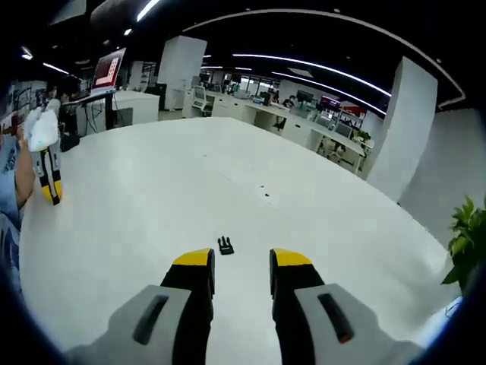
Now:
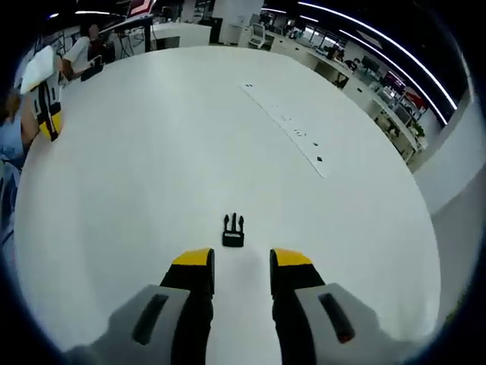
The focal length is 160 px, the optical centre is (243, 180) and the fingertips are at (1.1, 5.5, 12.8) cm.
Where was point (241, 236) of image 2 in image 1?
[230, 248]
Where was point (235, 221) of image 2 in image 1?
[224, 241]
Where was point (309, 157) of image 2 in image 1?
[260, 196]
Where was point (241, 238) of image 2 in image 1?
[231, 249]
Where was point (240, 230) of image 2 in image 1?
[229, 245]
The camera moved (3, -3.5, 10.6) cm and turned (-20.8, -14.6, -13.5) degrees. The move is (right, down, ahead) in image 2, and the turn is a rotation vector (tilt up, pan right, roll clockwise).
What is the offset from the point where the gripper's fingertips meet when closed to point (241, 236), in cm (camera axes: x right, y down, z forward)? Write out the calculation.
In image 1: (230, 248)
Lens distortion: small
With the camera's turn undone = (230, 248) rotated by (20.8, 14.6, 13.5) degrees = (263, 187)
Parallax in y = 187 - 236 = -49 px
Pixels from centre = 187 - 180 = 7 px
Depth = (focal length * move down - pixels from centre * move ahead) / parallax = (160 * (-3.5) - 7 * 10.6) / (-49) = (-560 - 74.2) / (-49) = -634.2 / (-49) = 12.9 cm
Right of the camera ≈ -0.2 cm
Down from the camera ≈ 4.7 cm
From the fingertips = (right, down, depth) - fingertips = (-0.2, 4.7, 12.9) - (1.1, 5.5, 12.8) = (-1.3, -0.8, 0.1) cm
Would the fingertips close on that exact spot? yes
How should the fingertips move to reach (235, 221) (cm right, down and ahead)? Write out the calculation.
In image 1: (224, 241)
Lens distortion: too large to triangulate
Depth ≈ 14.7 cm
Right of the camera = (x - centre x) * depth / focal length = (235 - 243) * 14.7 / 160 = -0.7 cm
Down from the camera = (y - centre y) * depth / focal length = (221 - 180) * 14.7 / 160 = 3.8 cm
From the fingertips = (right, down, depth) - fingertips = (-0.7, 3.8, 14.7) - (1.1, 5.5, 12.8) = (-1.8, -1.7, 1.9) cm
Would the fingertips close on that exact spot? no
